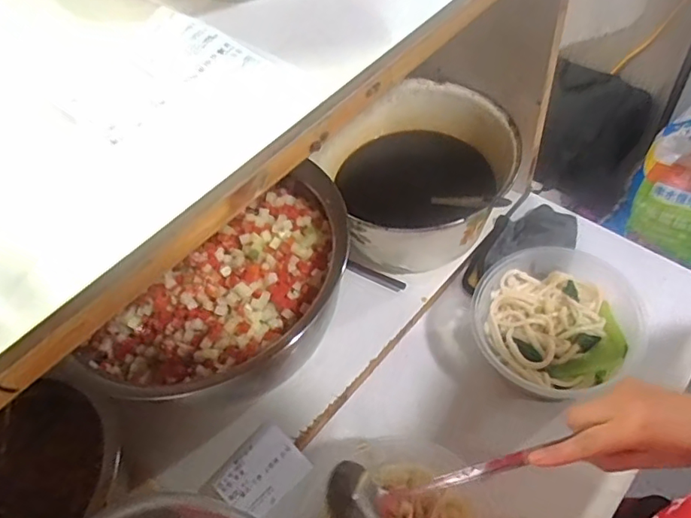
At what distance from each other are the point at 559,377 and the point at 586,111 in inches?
46.95

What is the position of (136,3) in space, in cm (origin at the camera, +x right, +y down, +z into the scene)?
(-15.2, -18.8, 42.6)

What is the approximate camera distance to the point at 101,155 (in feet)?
1.052

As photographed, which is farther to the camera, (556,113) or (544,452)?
(556,113)

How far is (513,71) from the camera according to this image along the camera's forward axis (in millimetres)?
566

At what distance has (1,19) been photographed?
43.8cm

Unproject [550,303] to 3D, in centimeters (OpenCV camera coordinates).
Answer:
(21.9, 4.8, 56.5)

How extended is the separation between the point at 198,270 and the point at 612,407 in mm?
394

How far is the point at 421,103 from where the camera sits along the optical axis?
673 mm

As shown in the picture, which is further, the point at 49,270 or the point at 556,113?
the point at 556,113

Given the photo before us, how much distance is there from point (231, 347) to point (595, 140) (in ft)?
4.497

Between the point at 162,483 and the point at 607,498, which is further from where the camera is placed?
the point at 162,483

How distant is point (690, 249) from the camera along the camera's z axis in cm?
143.1

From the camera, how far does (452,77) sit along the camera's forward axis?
65.7 centimetres

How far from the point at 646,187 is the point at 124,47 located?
1389 mm

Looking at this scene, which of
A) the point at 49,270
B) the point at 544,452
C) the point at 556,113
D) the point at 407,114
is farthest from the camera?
the point at 556,113

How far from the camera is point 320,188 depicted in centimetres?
54.5

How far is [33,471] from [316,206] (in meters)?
0.357

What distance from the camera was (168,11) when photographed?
404mm

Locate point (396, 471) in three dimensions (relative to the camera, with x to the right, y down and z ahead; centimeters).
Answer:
(4.8, 19.6, 49.2)

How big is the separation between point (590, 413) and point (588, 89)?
50.33 inches

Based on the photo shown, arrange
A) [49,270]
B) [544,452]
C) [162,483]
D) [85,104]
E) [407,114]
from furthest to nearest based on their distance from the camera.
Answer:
1. [407,114]
2. [162,483]
3. [544,452]
4. [85,104]
5. [49,270]

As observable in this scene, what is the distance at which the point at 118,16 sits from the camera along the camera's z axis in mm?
417
